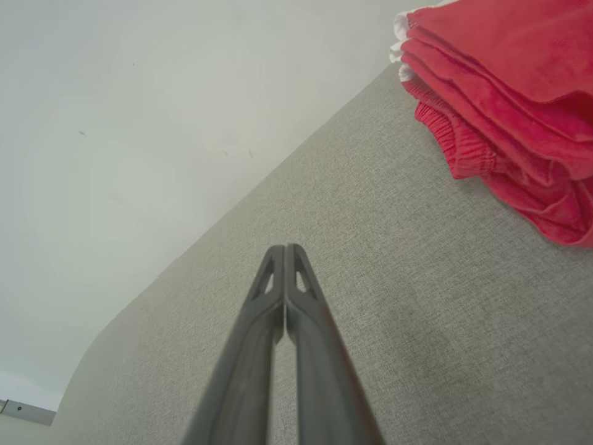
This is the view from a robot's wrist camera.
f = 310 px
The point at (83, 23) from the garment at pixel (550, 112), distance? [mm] ~620 mm
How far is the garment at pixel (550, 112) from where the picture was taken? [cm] Estimated at 12.4 cm.
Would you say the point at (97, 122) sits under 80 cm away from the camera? yes
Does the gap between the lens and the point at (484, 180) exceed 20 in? no
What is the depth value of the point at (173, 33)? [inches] The camera is 19.6 in from the point at (173, 33).
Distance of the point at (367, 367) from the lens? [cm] Close to 16.6 cm.
